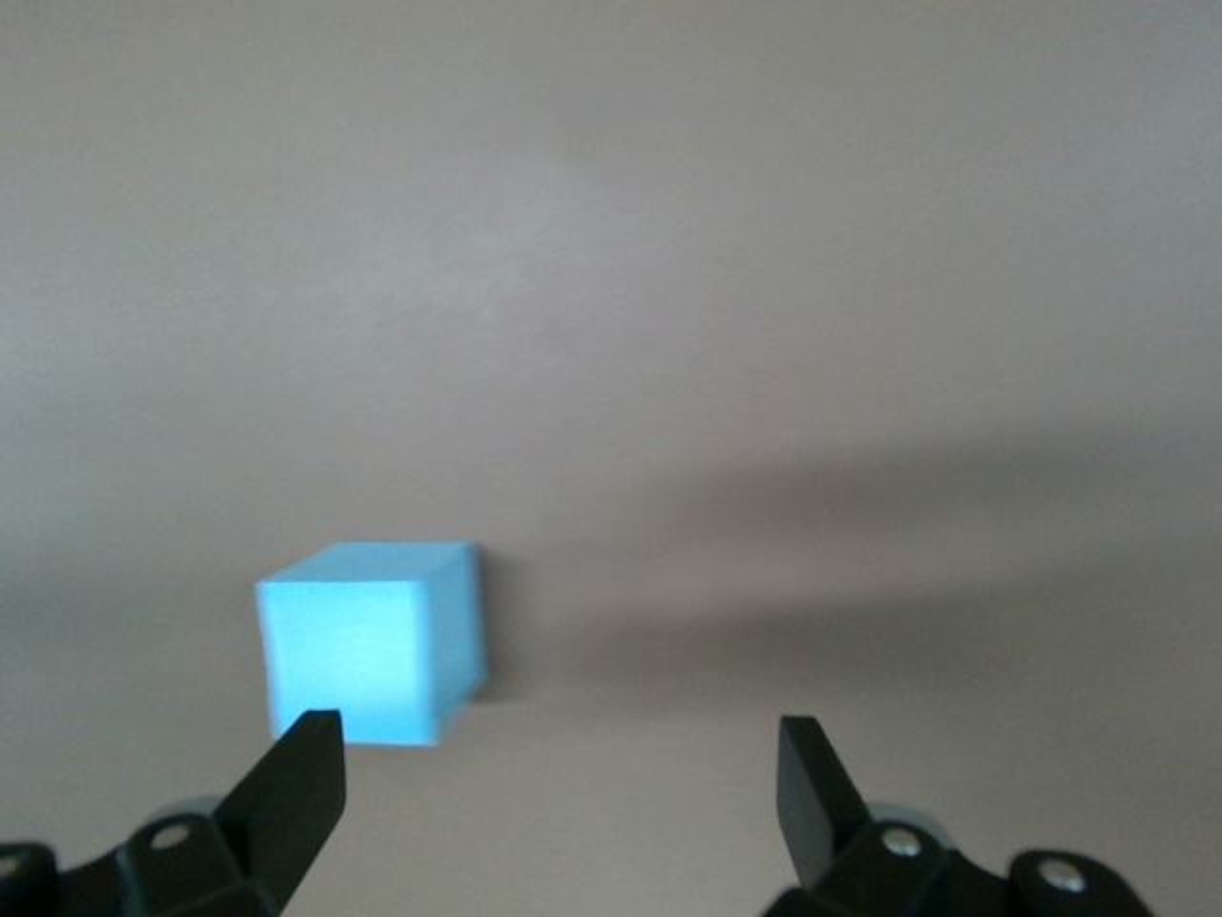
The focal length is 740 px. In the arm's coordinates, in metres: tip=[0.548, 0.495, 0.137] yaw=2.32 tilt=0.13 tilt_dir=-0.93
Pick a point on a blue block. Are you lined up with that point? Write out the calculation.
Blue block: pixel (369, 640)
Where the gripper would land: (629, 576)
Error right in the image ≈ -0.077 m
Error up in the image ≈ -0.005 m
Image right, in the arm's axes = (cos(yaw), sin(yaw)) = (cos(2.32), sin(2.32)) = (-0.681, 0.732)
Image up, in the arm's axes = (-sin(yaw), cos(yaw)) = (-0.732, -0.681)
Move = error right × image right + error up × image up = -0.077 × (-0.681, 0.732) + (-0.005) × (-0.732, -0.681) = (0.056, -0.053) m
Target = tip + move = (0.548, 0.495) + (0.056, -0.053) = (0.604, 0.442) m
Distance to move = √(0.056² + (-0.053)²) = 0.077 m
Lined up (within 0.02 m)? 0.077 ≥ 0.02, so no
